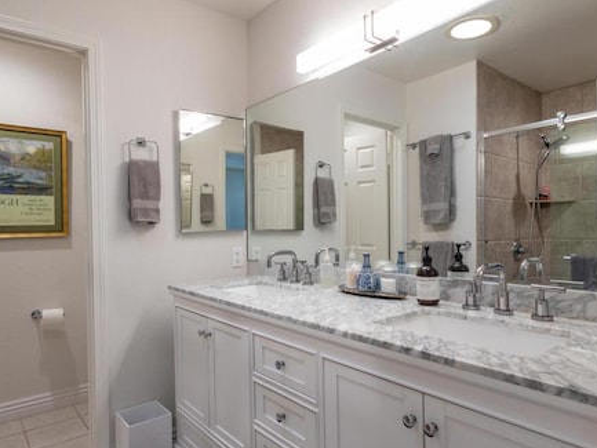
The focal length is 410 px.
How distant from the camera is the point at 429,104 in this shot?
5.23ft

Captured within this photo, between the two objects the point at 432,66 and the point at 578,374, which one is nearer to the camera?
the point at 578,374

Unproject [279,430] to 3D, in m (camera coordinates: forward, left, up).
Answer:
(1.37, 0.06, -0.70)

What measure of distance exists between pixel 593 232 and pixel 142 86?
2.07 metres

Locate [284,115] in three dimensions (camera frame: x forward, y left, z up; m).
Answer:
(2.30, 0.08, 0.61)

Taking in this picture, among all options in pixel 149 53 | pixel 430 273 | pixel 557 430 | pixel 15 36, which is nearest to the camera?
pixel 557 430

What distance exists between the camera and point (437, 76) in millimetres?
1574

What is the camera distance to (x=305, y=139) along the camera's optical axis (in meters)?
2.19

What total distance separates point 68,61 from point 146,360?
205cm

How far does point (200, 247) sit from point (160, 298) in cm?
36

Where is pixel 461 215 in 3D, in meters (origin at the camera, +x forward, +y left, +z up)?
(1.52, -0.60, 0.03)

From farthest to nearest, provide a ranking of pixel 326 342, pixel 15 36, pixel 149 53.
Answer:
1. pixel 149 53
2. pixel 15 36
3. pixel 326 342

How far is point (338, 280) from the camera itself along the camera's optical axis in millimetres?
1991

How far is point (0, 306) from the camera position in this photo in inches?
98.8

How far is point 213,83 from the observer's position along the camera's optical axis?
2.43 meters

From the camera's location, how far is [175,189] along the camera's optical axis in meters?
2.27

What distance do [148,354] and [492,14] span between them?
218cm

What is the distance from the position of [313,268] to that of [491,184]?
3.31 ft

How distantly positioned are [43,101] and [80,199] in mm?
667

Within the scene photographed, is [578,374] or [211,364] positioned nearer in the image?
[578,374]

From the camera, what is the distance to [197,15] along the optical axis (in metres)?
2.37

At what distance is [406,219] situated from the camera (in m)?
1.69

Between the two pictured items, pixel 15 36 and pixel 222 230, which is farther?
pixel 222 230
